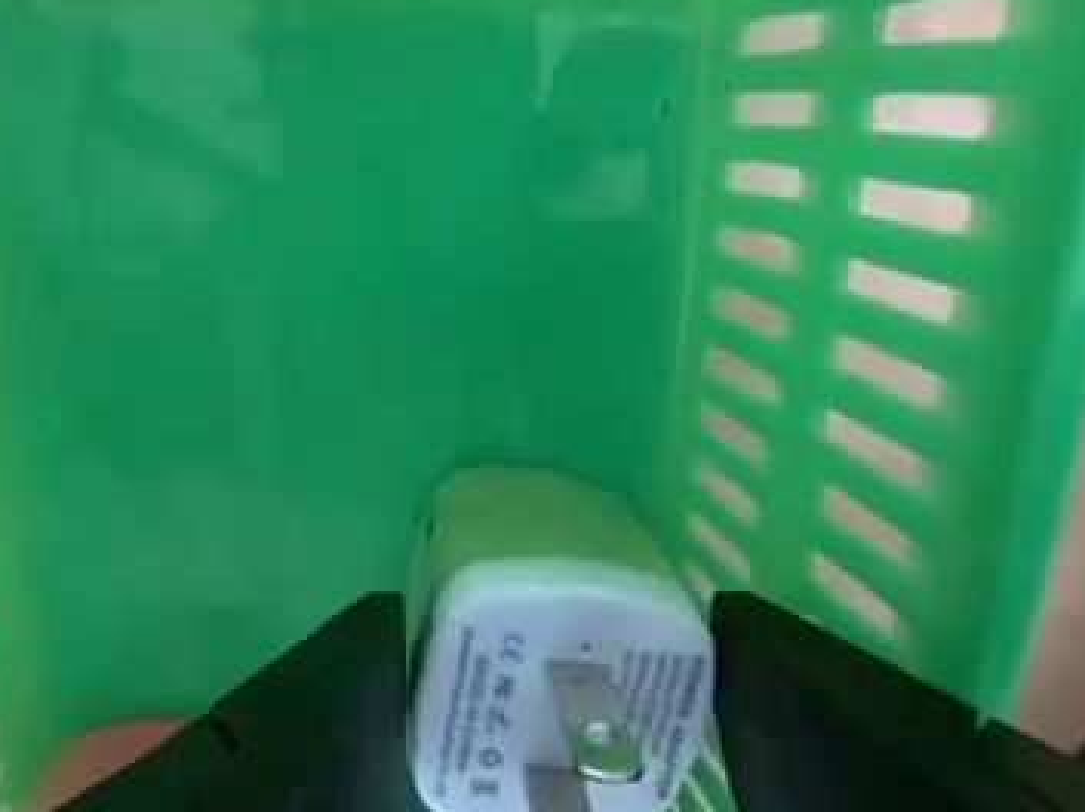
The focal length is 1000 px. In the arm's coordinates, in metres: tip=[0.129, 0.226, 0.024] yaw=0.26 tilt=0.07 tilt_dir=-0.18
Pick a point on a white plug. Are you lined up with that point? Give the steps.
White plug: at (554, 668)
Going straight down, the gripper lands at: (558, 628)
Gap right in the picture ≈ -0.003 m
Gap up in the picture ≈ 0.005 m (measured in the arm's xy plane; from this camera angle, the point appears below the landing spot)
Picture right, in the arm's axes = (cos(yaw), sin(yaw)) = (cos(0.26), sin(0.26)) = (0.966, 0.257)
Picture up, in the arm's axes = (-sin(yaw), cos(yaw)) = (-0.257, 0.966)
Move = gap right × picture right + gap up × picture up = -0.003 × (0.966, 0.257) + 0.005 × (-0.257, 0.966) = (-0.004, 0.004) m
Goal = tip + move = (0.129, 0.226) + (-0.004, 0.004) = (0.125, 0.230) m
Length of the move = √((-0.004)² + 0.004²) = 0.006 m
Lined up (within 0.02 m)? 0.006 < 0.02, so yes
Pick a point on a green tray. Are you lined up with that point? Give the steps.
Green tray: at (241, 241)
Going straight down, the gripper lands at: (558, 628)
Gap right in the picture ≈ -0.034 m
Gap up in the picture ≈ 0.038 m
Picture right, in the arm's axes = (cos(yaw), sin(yaw)) = (cos(0.26), sin(0.26)) = (0.966, 0.257)
Picture up, in the arm's axes = (-sin(yaw), cos(yaw)) = (-0.257, 0.966)
Move = gap right × picture right + gap up × picture up = -0.034 × (0.966, 0.257) + 0.038 × (-0.257, 0.966) = (-0.043, 0.028) m
Goal = tip + move = (0.129, 0.226) + (-0.043, 0.028) = (0.086, 0.254) m
Length of the move = √((-0.043)² + 0.028²) = 0.051 m
Lined up (within 0.02 m)? 0.051 ≥ 0.02, so no
